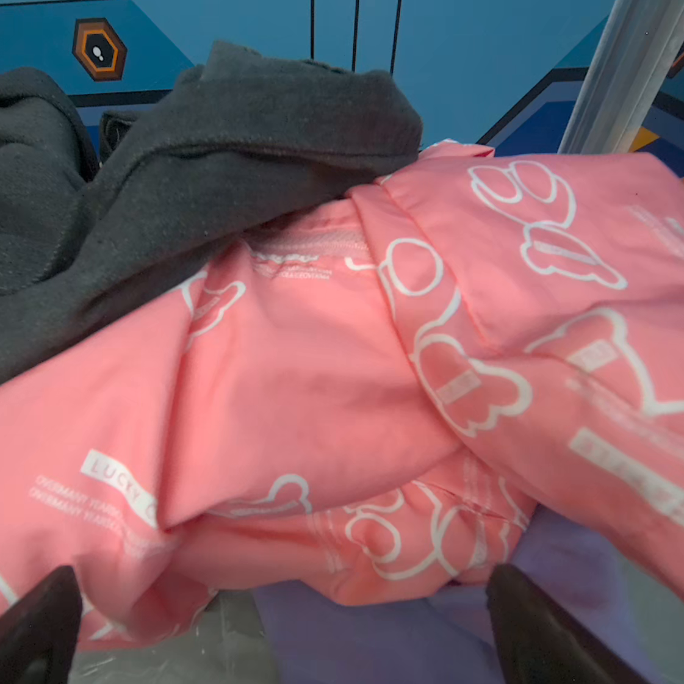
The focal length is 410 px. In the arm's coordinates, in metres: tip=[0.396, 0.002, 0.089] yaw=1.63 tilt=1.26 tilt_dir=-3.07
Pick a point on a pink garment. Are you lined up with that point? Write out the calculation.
Pink garment: at (258, 437)
Where the gripper would land, going straight down: (288, 660)
Offset right in the picture ≈ -0.005 m
Offset up in the picture ≈ 0.030 m
Picture right, in the arm's axes = (cos(yaw), sin(yaw)) = (cos(1.63), sin(1.63)) = (-0.059, 0.998)
Picture up, in the arm's axes = (-sin(yaw), cos(yaw)) = (-0.998, -0.059)
Move = offset right × picture right + offset up × picture up = -0.005 × (-0.059, 0.998) + 0.030 × (-0.998, -0.059) = (-0.030, -0.007) m
Goal = tip + move = (0.396, 0.002) + (-0.030, -0.007) = (0.366, -0.005) m
Length of the move = √((-0.030)² + (-0.007)²) = 0.031 m
Lined up (within 0.02 m)? 0.031 ≥ 0.02, so no
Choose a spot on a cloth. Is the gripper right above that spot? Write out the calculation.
Cloth: at (401, 661)
Where the gripper would land, going straight down: (288, 660)
Offset right in the picture ≈ 0.039 m
Offset up in the picture ≈ -0.001 m
Picture right, in the arm's axes = (cos(yaw), sin(yaw)) = (cos(1.63), sin(1.63)) = (-0.059, 0.998)
Picture up, in the arm's axes = (-sin(yaw), cos(yaw)) = (-0.998, -0.059)
Move = offset right × picture right + offset up × picture up = 0.039 × (-0.059, 0.998) + (-0.001) × (-0.998, -0.059) = (-0.001, 0.039) m
Goal = tip + move = (0.396, 0.002) + (-0.001, 0.039) = (0.395, 0.041) m
Length of the move = √((-0.001)² + 0.039²) = 0.039 m
Lined up (within 0.02 m)? 0.039 ≥ 0.02, so no
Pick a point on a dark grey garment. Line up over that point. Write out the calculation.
Dark grey garment: at (266, 135)
Where the gripper would land, going straight down: (288, 660)
Offset right in the picture ≈ -0.001 m
Offset up in the picture ≈ 0.098 m
Picture right, in the arm's axes = (cos(yaw), sin(yaw)) = (cos(1.63), sin(1.63)) = (-0.059, 0.998)
Picture up, in the arm's axes = (-sin(yaw), cos(yaw)) = (-0.998, -0.059)
Move = offset right × picture right + offset up × picture up = -0.001 × (-0.059, 0.998) + 0.098 × (-0.998, -0.059) = (-0.098, -0.007) m
Goal = tip + move = (0.396, 0.002) + (-0.098, -0.007) = (0.298, -0.005) m
Length of the move = √((-0.098)² + (-0.007)²) = 0.098 m
Lined up before the move (within 0.02 m)? 0.098 ≥ 0.02, so no
